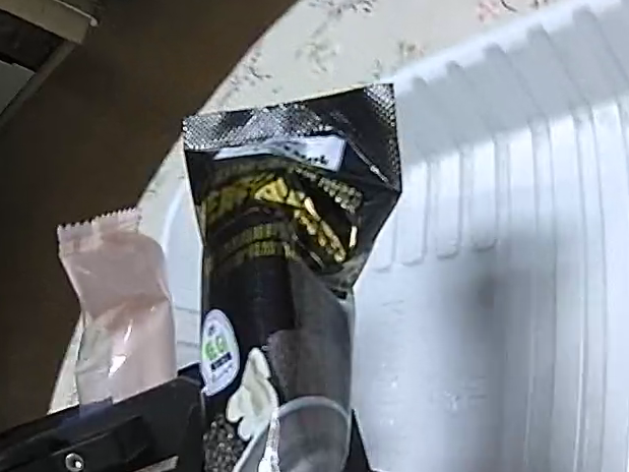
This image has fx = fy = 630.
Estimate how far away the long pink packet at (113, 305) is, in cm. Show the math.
Real span: about 2.8 cm
Edge pixels: (81, 310), (169, 298)
Span in pixels = sqrt((169 - 81)^2 + (310 - 298)^2) = 89 px
Depth = focal length * real span / span in pixels = 630 * 2.8 / 89 = 19.8 cm
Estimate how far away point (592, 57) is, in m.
0.15
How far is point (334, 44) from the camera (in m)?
0.29
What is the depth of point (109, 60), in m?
2.36
